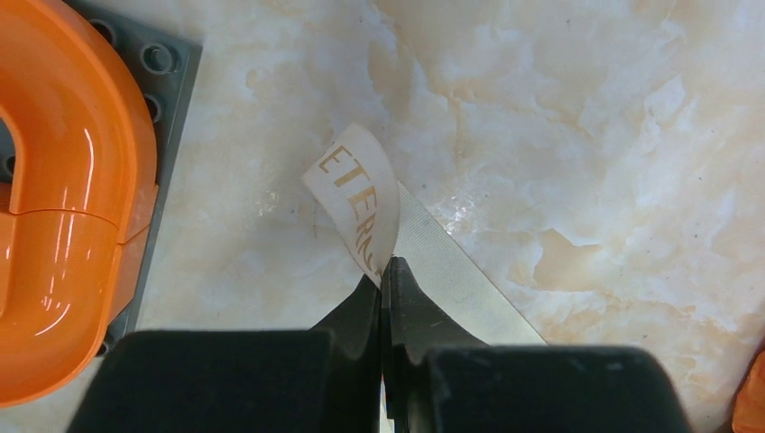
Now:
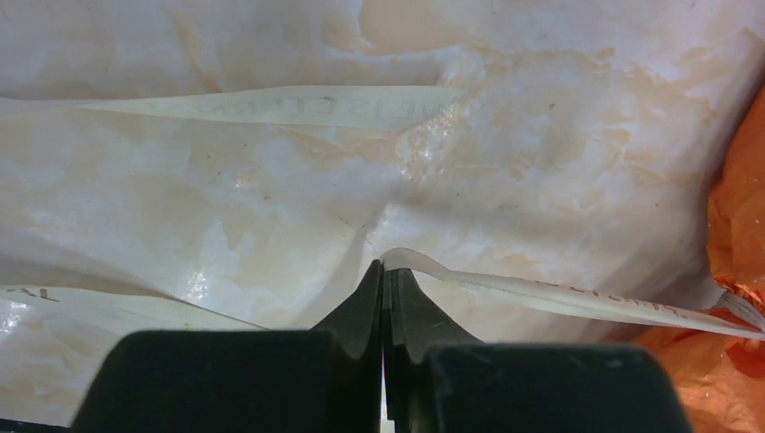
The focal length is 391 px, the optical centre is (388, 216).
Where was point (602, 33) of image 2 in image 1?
[688, 296]
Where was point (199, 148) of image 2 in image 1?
hidden
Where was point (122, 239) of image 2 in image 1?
hidden
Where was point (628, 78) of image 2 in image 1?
[701, 325]
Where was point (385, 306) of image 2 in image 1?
on the gripper
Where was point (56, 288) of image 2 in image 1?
hidden
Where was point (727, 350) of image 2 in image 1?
out of view
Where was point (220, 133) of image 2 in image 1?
hidden
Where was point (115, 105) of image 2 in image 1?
hidden
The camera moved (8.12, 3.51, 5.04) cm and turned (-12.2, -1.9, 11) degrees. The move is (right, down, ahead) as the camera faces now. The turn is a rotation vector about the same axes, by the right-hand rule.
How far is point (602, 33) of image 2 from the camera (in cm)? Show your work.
Match in image 1: (688, 296)
Lens distortion: small
Corrected for the turn = (688, 296) rotated by (12.2, 1.9, -11) degrees = (710, 152)
Parallax in y = 152 - 33 = 119 px
Pixels from centre = 152 - 216 = -64 px
Depth = (focal length × move down - pixels from centre × move ahead) / parallax = (391 × 3.51 - (-64) × 5.04) / 119 = (1372.41 - (-322.56)) / 119 = 1694.97 / 119 = 14.2 cm
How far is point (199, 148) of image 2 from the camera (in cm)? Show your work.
Match in image 1: hidden, so can't triangulate
Depth ≈ 13.5 cm
